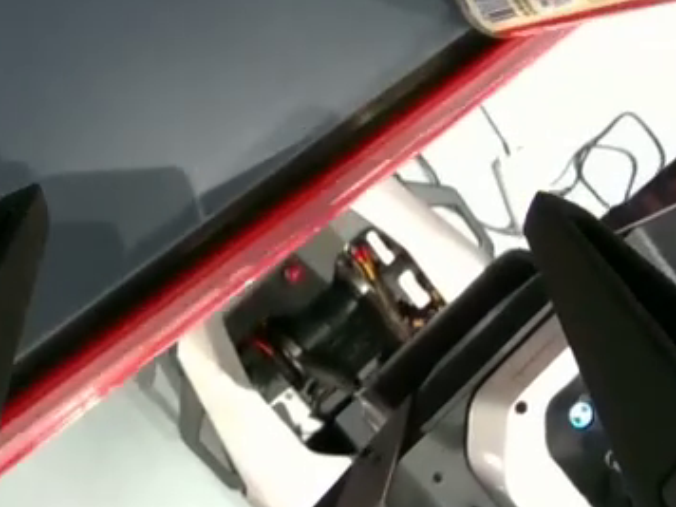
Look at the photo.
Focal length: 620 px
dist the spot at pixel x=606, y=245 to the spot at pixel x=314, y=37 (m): 0.10
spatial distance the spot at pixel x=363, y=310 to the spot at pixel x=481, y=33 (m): 0.86
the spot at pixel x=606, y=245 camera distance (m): 0.12
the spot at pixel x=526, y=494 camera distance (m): 0.38
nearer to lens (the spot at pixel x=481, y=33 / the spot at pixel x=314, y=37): spot at pixel x=314, y=37
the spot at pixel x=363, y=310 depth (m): 1.05
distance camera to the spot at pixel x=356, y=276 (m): 1.04
